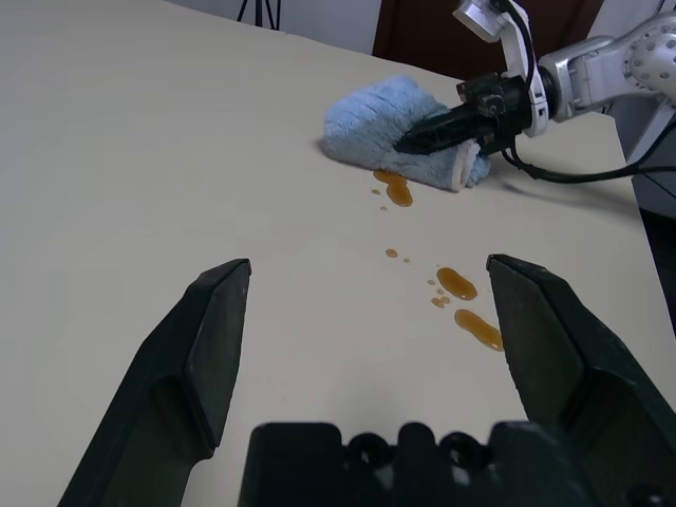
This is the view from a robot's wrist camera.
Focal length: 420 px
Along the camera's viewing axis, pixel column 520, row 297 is 10.4 cm out.
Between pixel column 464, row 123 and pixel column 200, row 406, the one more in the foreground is pixel column 200, row 406.
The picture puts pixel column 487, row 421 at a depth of 20.1 cm.
